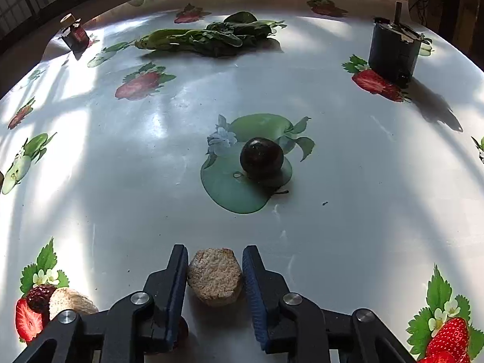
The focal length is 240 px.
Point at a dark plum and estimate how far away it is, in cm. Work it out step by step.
Pixel: (262, 158)
Edges: (251, 139), (272, 177)
Apparent span = √((272 - 251)² + (177 - 139)²) = 43 px
Physical span ≈ 2.7 cm
Distance = focal length × physical span / apparent span = 240 × 2.7 / 43 = 15.1 cm
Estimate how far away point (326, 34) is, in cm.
26.8
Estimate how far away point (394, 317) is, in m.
0.089
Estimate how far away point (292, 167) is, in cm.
15.5
